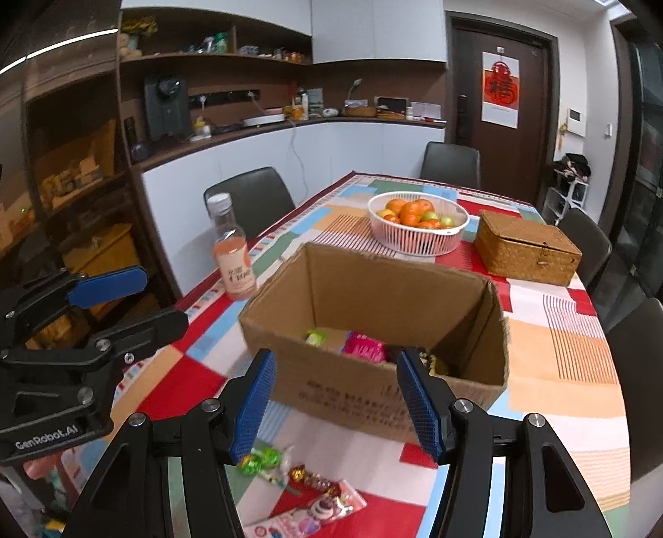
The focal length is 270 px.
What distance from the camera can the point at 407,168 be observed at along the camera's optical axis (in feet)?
6.084

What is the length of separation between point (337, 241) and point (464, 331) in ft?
1.317

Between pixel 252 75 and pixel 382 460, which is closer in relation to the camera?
pixel 382 460

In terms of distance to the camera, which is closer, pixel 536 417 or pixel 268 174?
pixel 536 417

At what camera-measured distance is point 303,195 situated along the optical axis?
70.49 inches

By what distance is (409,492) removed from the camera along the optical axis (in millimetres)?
196

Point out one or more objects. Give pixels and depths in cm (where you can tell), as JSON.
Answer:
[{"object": "pink packet", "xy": [306, 513]}, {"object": "open cardboard box", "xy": [375, 391], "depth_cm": 19.5}, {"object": "wicker box", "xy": [526, 248], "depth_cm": 44.6}]

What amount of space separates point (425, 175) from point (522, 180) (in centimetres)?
118.5

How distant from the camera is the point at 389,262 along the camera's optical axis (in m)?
0.295

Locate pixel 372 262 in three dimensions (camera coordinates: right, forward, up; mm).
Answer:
(47, 304, 8)

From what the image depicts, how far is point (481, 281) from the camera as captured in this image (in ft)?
0.851

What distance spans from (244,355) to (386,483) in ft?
0.872

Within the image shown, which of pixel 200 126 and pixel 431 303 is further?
pixel 200 126

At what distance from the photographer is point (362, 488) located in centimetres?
20.8

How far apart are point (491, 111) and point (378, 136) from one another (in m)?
1.060

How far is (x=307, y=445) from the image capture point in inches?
10.02

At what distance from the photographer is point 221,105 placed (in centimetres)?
137.6

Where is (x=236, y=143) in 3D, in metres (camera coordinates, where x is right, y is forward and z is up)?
(-0.456, 1.130, 0.608)
